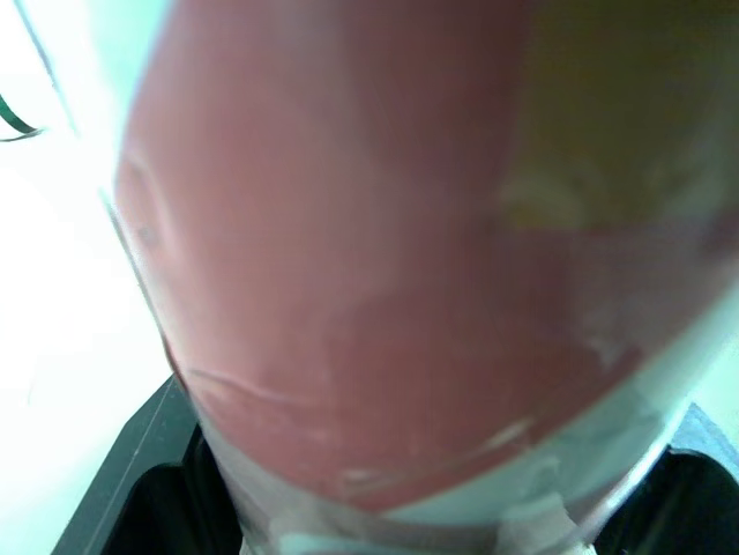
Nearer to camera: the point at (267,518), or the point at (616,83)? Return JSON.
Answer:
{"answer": "point at (616,83)"}
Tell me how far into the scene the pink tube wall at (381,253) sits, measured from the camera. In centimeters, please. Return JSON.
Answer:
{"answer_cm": 4.9}
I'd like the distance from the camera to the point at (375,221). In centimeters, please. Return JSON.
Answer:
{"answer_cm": 4.8}
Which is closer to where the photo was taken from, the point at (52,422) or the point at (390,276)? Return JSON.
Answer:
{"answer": "point at (390,276)"}
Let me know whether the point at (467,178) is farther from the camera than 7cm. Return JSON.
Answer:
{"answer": false}
